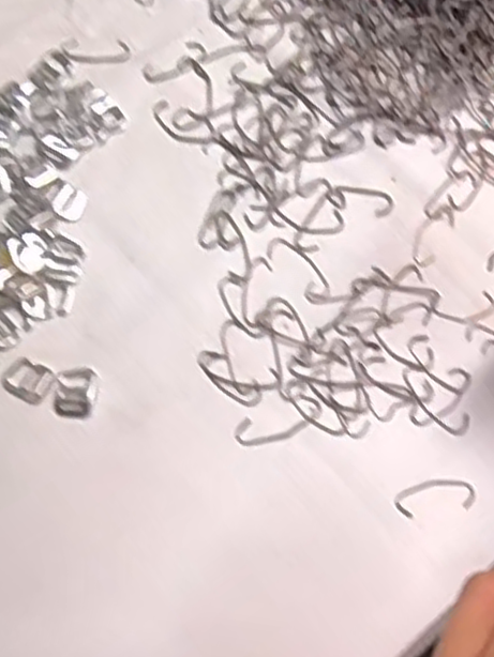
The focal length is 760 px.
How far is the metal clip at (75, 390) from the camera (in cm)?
36.8
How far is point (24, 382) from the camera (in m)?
0.369
